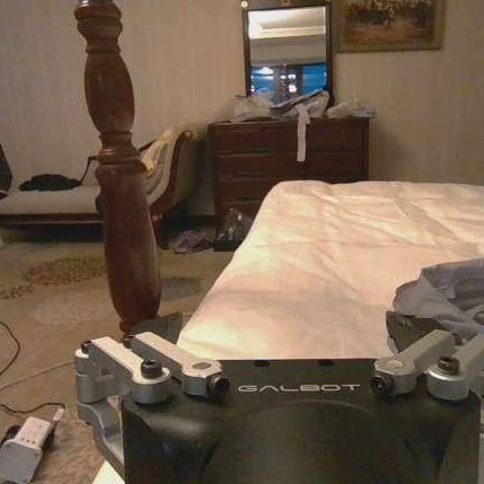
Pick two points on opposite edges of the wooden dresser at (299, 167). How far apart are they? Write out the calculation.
True size ~ 115.8 cm
Edges: (213, 174), (367, 162)
Apparent size = sqrt((367 - 213)**2 + (174 - 162)**2) = 154 px
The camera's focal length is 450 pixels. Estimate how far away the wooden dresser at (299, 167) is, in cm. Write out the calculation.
Distance from the camera = focal length * true size / apparent size = 450 * 115.8 / 154 = 338.4 cm
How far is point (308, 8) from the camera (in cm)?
349.2
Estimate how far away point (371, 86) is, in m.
3.623
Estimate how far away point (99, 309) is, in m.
2.269
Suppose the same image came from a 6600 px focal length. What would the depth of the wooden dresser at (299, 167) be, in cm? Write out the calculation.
Distance from the camera = focal length * true size / apparent size = 6600 * 115.8 / 154 = 4962.9 cm
